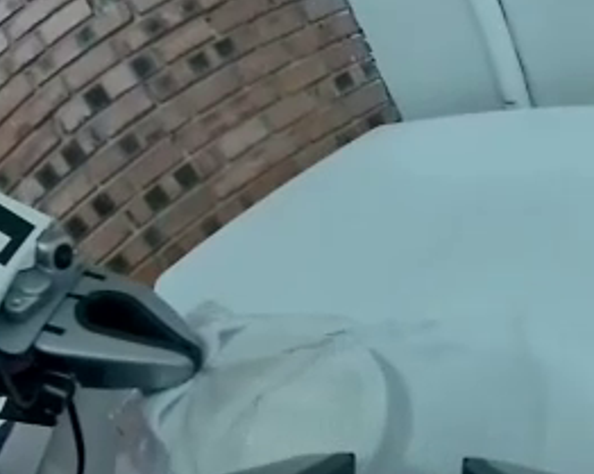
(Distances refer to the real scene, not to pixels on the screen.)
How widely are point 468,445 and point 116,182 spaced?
821 mm

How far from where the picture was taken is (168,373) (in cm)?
22.3

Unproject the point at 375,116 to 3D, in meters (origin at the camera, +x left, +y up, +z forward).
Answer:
(-0.186, 0.311, 0.857)

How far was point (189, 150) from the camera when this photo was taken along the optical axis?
783 millimetres

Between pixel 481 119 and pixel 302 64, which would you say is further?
pixel 302 64

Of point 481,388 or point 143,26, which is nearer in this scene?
point 481,388

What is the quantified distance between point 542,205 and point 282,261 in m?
0.272

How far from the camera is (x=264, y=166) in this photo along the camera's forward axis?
827 mm

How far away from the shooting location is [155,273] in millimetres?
815

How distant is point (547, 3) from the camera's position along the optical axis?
340 mm

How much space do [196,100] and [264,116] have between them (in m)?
0.151

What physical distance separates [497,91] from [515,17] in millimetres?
133

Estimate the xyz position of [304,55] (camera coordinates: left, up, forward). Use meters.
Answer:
(-0.001, 0.423, 0.790)

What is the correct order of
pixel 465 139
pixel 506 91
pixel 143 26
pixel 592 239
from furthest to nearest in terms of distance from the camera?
1. pixel 143 26
2. pixel 506 91
3. pixel 465 139
4. pixel 592 239

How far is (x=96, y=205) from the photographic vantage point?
29.81 inches

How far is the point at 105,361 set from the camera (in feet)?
0.682

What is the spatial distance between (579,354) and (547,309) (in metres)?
0.033

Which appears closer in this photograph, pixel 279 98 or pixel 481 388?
pixel 481 388

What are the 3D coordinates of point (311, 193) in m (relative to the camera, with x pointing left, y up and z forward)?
(-0.023, 0.072, 0.586)

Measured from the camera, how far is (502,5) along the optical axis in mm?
409

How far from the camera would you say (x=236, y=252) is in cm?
53.8

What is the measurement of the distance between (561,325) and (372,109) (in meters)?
0.820

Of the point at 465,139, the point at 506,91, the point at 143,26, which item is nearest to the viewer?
the point at 465,139
